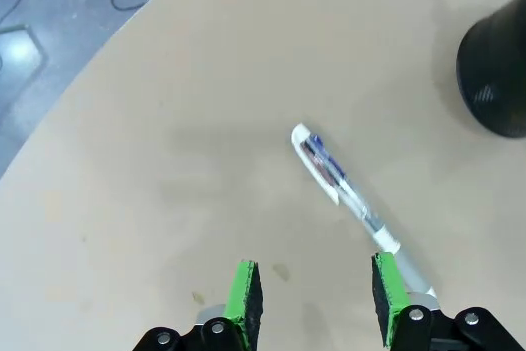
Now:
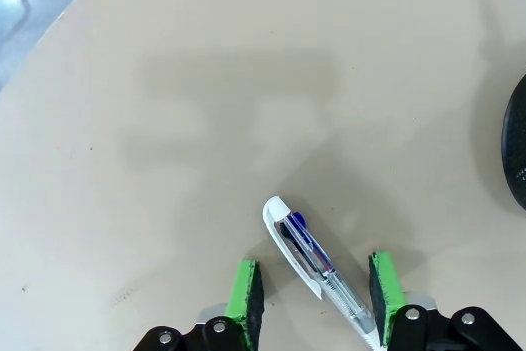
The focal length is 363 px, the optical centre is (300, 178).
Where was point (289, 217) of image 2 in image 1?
[310, 137]
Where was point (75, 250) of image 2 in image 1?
[139, 191]
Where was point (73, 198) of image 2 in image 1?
[141, 146]
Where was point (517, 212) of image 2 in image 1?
[483, 130]
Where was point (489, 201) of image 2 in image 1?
[458, 121]
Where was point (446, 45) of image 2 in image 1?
[406, 15]
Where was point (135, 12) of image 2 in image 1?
[192, 10]
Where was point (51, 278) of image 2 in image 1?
[114, 222]
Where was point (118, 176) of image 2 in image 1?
[180, 124]
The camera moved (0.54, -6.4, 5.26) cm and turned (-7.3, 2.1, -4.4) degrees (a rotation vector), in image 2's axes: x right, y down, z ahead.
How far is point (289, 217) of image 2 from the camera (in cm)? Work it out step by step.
Same point in image 1: (310, 137)
Lens distortion: small
With the camera's turn undone = (310, 137) rotated by (7.3, -2.1, 4.4) degrees = (302, 90)
Shift in y = 90 − 217 = -127 px
Pixels from centre = 90 − 178 = -88 px
Depth = (focal length × move down − pixels from centre × move ahead) / shift = (363 × (-6.4) − (-88) × 5.26) / (-127) = (-2323.2 − (-462.88)) / (-127) = -1860.32 / (-127) = 14.6 cm
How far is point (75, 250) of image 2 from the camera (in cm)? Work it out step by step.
Same point in image 1: (139, 191)
Lens distortion: too large to triangulate
Estimated depth ≈ 15.8 cm
